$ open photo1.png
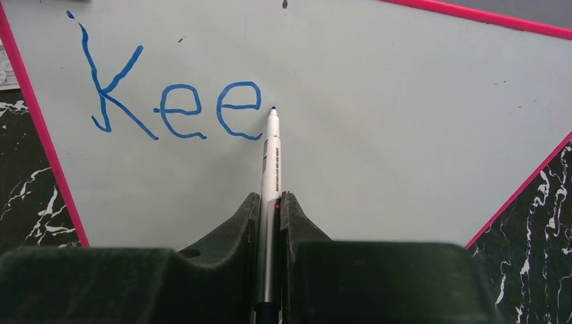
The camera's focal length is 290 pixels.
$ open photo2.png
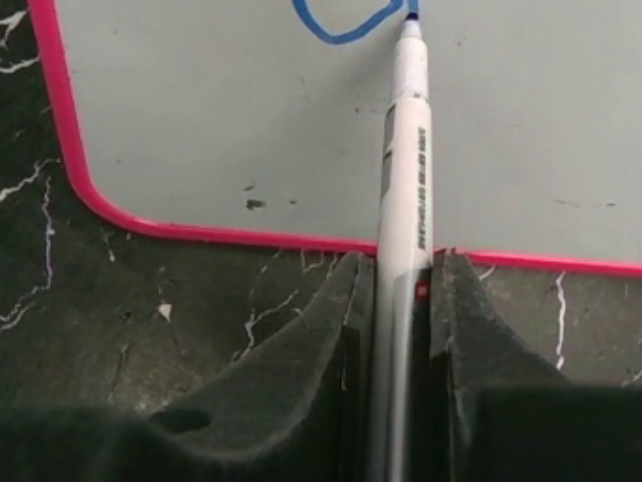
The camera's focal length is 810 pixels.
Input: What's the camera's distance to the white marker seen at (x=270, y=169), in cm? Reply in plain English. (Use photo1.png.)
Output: The white marker seen at (x=270, y=169) sits 15.4cm from the camera.
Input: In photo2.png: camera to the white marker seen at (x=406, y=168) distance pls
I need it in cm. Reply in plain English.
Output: As far as I can tell, the white marker seen at (x=406, y=168) is 15.4cm from the camera.
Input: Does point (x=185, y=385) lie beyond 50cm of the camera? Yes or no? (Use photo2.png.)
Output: no
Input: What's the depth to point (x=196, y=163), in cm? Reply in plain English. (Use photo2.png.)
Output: Point (x=196, y=163) appears at a camera distance of 24.0cm.
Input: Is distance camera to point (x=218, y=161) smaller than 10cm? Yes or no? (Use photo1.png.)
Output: no
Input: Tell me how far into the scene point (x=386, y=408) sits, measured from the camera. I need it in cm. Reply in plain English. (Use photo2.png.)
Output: Point (x=386, y=408) appears at a camera distance of 11.6cm.
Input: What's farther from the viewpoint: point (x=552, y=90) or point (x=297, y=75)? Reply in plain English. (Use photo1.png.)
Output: Between point (x=297, y=75) and point (x=552, y=90), the one that lies farther from the camera is point (x=552, y=90).
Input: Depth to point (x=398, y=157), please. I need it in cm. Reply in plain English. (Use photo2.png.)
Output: Along the camera's viewing axis, point (x=398, y=157) is 15.6cm out.
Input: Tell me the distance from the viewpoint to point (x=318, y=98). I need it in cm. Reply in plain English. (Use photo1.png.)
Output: Looking through the camera, point (x=318, y=98) is about 19.8cm away.
